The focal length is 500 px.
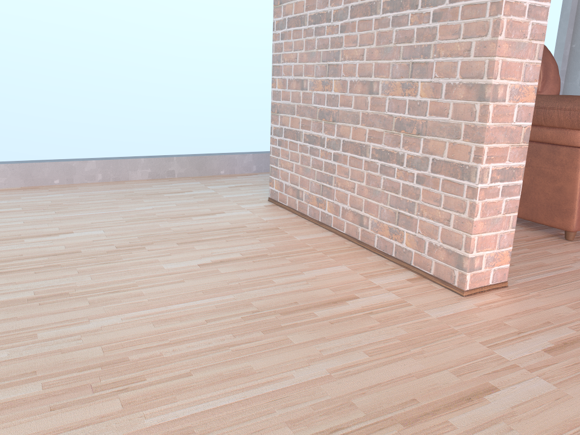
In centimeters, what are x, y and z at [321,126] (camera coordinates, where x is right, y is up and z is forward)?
(14, 41, 224)

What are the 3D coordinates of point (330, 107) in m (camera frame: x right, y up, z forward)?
(0.17, 0.47, 2.17)

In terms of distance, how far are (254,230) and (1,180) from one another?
1.64 meters

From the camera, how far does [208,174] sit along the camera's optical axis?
345 centimetres

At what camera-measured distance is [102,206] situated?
2.55m

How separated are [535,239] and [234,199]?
4.98 feet

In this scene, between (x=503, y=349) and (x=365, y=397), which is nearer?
(x=365, y=397)

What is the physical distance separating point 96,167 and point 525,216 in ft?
7.98

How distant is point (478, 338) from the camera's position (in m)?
1.33

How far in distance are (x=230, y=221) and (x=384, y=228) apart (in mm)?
776

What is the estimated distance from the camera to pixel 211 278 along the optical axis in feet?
5.50

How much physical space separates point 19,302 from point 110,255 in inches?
17.2

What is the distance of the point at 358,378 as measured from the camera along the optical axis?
113 centimetres

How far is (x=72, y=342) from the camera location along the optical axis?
1.24m

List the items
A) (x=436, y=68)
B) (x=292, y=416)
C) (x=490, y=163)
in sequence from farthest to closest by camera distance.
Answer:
(x=436, y=68) > (x=490, y=163) > (x=292, y=416)

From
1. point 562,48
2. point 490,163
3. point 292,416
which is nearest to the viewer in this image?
point 292,416

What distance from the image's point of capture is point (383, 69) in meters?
1.84

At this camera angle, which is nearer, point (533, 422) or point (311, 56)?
point (533, 422)

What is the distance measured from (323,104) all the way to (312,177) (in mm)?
344

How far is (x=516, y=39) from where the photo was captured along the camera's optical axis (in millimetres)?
1433

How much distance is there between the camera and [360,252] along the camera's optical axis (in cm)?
199

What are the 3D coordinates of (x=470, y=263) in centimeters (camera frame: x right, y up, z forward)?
(57, -15, 158)

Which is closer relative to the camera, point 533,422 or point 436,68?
point 533,422
